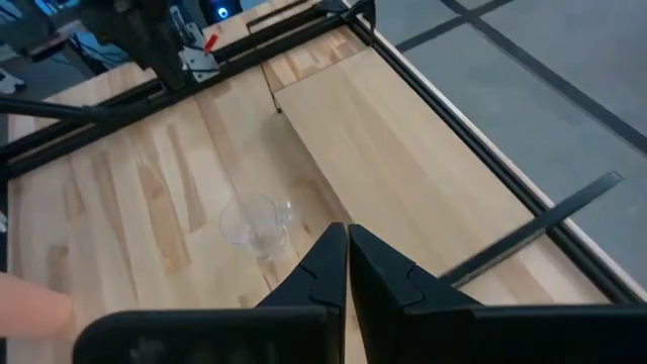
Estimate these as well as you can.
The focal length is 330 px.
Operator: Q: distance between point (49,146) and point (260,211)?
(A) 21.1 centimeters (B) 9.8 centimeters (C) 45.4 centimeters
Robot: C
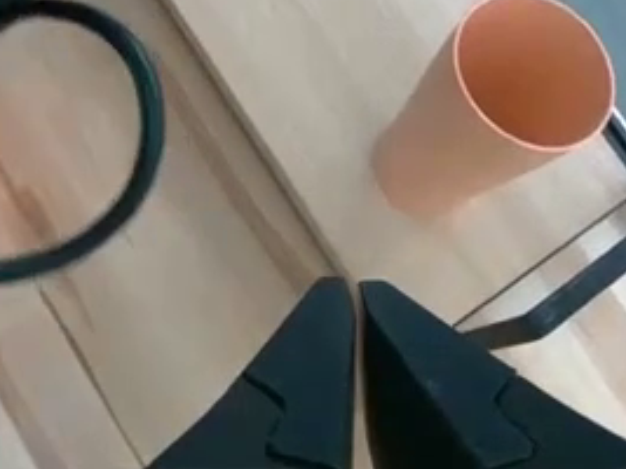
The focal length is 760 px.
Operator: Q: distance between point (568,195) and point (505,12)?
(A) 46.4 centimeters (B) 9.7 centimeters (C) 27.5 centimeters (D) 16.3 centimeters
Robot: D
